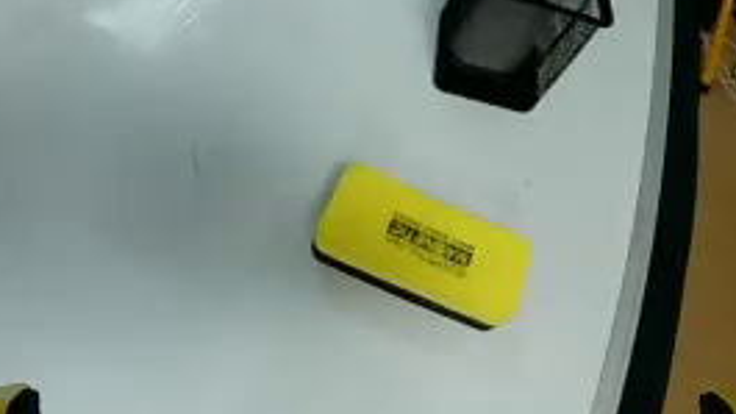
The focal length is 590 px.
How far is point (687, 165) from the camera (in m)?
0.395
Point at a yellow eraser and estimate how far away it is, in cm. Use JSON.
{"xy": [426, 251], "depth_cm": 29.1}
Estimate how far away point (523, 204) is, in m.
0.345
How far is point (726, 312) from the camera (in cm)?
127.2
